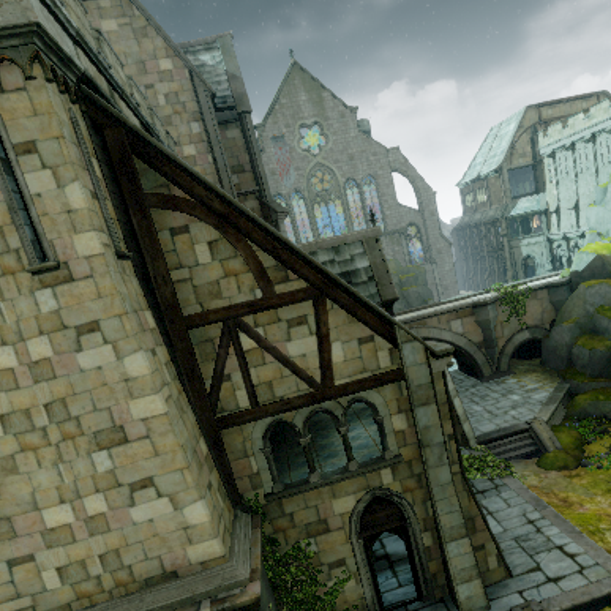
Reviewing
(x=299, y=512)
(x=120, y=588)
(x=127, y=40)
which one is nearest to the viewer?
(x=120, y=588)

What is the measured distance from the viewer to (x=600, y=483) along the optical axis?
17.6m

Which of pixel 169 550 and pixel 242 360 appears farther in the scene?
pixel 242 360

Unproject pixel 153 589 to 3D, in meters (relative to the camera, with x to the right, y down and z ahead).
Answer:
(-2.77, 5.26, 9.08)

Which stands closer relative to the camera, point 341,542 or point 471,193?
point 341,542

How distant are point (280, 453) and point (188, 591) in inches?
266

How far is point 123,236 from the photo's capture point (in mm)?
10963

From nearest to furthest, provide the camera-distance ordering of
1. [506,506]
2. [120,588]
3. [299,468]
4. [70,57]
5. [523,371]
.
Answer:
[120,588]
[70,57]
[299,468]
[506,506]
[523,371]

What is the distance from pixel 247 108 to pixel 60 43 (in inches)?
768

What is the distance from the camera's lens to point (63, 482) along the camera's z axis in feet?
30.0

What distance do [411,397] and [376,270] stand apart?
37.4 ft

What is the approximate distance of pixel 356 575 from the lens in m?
12.3

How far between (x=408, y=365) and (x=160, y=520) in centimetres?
625

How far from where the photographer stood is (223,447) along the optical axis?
38.1ft

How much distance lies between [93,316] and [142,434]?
2209mm

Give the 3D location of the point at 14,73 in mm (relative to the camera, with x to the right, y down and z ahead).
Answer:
(-4353, -3447, 9005)

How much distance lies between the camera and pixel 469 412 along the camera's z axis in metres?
25.7

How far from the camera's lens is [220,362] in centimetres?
1166

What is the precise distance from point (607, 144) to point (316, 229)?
3157cm

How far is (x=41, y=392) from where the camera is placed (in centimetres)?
917

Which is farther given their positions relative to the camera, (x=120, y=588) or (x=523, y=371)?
(x=523, y=371)

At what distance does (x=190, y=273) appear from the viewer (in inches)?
454

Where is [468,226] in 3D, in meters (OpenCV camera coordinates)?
(22.40, -10.46, 68.61)
